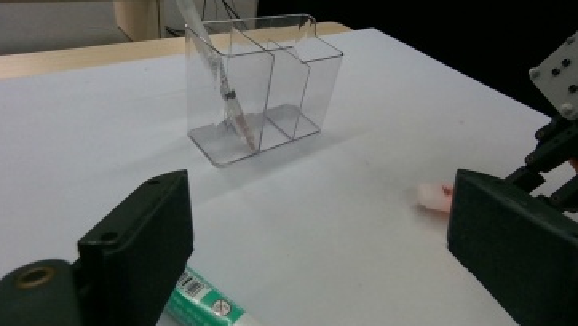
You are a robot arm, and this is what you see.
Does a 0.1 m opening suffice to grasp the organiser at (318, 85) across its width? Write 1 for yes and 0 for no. 0
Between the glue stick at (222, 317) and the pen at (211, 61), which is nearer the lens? The glue stick.
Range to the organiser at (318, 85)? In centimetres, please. ~31.2 cm.
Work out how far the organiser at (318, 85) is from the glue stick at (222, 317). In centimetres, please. ~21.0 cm.
